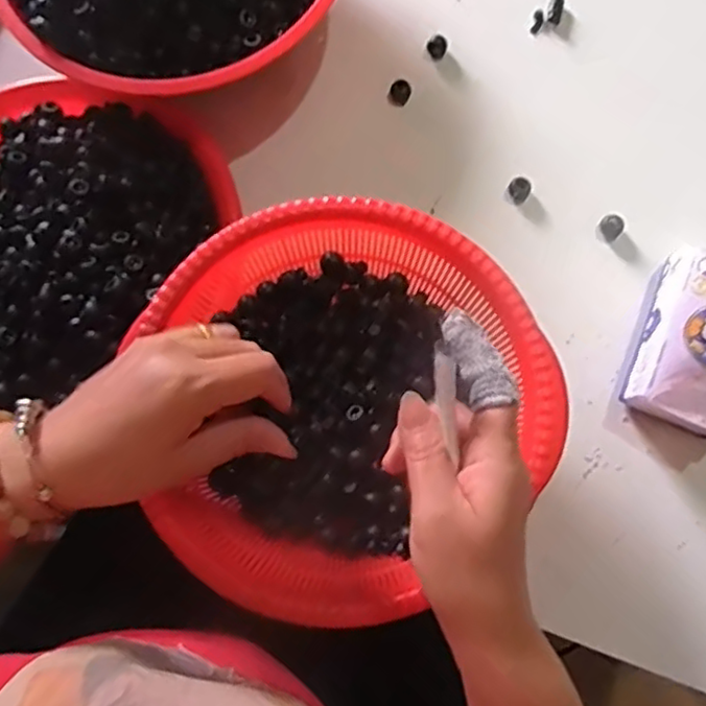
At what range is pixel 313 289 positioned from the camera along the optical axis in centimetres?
44.7

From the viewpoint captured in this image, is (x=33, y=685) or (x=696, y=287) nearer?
(x=33, y=685)

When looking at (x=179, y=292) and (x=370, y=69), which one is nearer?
(x=179, y=292)

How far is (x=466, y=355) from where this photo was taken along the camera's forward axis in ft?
1.08

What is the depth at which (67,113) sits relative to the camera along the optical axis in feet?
1.64

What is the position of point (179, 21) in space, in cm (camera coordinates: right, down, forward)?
(-11.4, -21.8, 44.9)

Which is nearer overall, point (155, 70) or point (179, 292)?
point (179, 292)

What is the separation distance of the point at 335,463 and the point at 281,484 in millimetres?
38

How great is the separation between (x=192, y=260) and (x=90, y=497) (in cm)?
15.4

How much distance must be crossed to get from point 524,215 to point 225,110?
0.772 feet

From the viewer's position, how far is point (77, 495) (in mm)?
309

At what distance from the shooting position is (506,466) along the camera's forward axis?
1.007 feet

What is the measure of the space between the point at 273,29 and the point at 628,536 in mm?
405

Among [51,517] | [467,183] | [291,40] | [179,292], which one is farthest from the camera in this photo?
[467,183]

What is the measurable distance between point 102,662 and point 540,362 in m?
0.26

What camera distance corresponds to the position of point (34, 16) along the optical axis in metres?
0.45

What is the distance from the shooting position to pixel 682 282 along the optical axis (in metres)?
0.44

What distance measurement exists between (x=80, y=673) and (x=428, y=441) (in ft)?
0.57

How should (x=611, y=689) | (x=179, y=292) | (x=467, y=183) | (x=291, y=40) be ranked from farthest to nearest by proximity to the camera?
(x=611, y=689) > (x=467, y=183) > (x=291, y=40) > (x=179, y=292)

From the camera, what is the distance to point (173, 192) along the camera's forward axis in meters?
0.48

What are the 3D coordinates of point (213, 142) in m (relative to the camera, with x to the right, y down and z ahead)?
(-0.102, -0.154, 0.501)

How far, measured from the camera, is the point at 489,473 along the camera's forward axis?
0.30 m

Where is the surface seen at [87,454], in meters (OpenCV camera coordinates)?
(-0.118, 0.045, 0.303)
